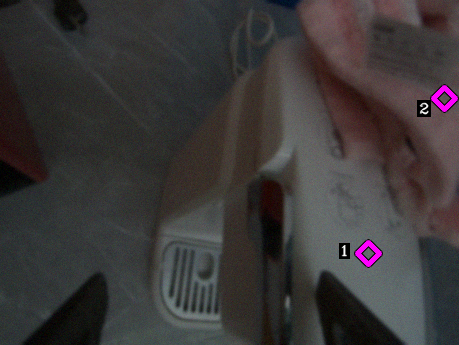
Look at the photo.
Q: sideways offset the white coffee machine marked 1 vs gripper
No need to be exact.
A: Right: 3 inches
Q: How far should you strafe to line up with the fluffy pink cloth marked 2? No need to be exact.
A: Right: 4 inches
